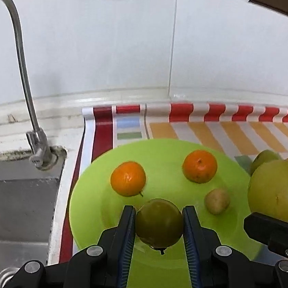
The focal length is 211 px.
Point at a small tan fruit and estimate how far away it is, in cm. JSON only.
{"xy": [216, 201], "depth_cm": 22.1}
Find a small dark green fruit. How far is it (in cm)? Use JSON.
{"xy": [159, 221], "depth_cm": 10.5}
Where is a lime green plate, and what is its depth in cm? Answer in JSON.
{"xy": [89, 199], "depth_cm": 22.0}
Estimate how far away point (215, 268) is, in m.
0.072
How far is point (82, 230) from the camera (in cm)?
18.6
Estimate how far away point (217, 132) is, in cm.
37.4
